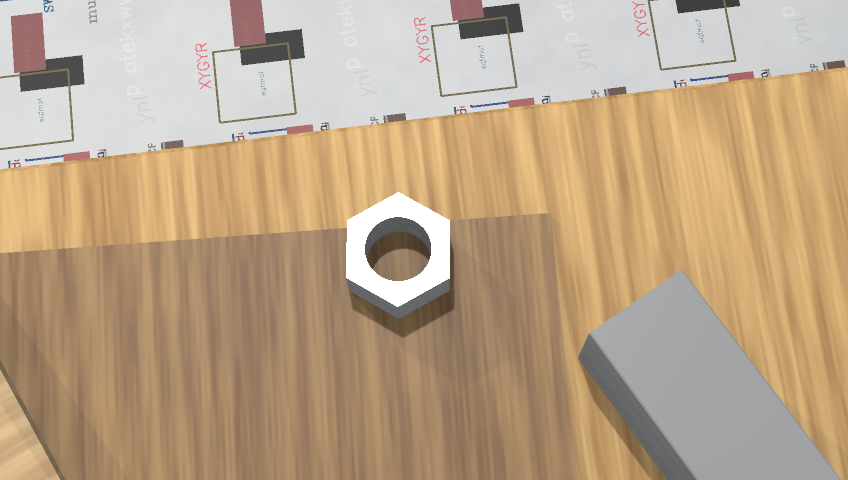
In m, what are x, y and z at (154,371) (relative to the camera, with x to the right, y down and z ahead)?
(-0.085, 0.041, 0.500)

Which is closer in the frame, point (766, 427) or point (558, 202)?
point (766, 427)

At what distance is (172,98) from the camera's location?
120.2 cm

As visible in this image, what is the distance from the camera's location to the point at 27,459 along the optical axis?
0.482 meters

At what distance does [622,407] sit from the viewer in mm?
487

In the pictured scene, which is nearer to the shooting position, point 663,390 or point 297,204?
point 663,390

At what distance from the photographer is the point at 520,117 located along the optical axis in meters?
0.525

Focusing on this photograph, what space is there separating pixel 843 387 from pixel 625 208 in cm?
8.9

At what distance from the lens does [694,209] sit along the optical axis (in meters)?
0.516

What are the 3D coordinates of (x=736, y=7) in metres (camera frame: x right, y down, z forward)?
(0.241, -0.179, 1.221)

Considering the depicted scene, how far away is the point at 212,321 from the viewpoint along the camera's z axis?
0.504 meters

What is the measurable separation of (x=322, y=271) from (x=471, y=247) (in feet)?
0.159

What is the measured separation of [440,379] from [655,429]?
7.2cm

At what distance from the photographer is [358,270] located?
0.491 metres

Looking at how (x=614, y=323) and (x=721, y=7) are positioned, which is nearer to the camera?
(x=614, y=323)

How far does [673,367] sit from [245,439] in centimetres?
13.4

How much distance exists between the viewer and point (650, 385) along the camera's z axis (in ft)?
1.518
